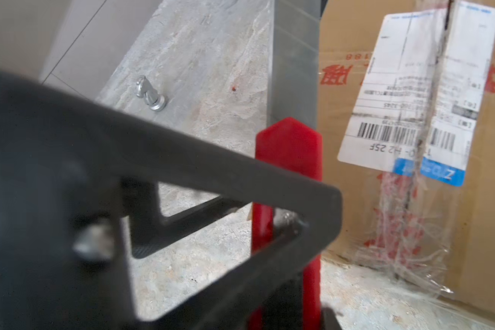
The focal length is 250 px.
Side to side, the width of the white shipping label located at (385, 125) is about 4.8 centimetres.
